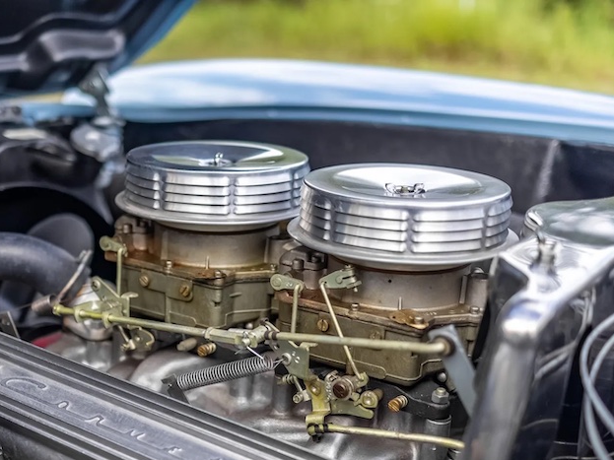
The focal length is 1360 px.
### Judging by the image, how wide do you think the coil spring near (224,372) is, in cm? Tell me briefly.
1.4 cm

### Before I go further, how long is the finned air cleaner lid near (403,215), in cm? Tell me briefly.
Around 15.5 cm long.

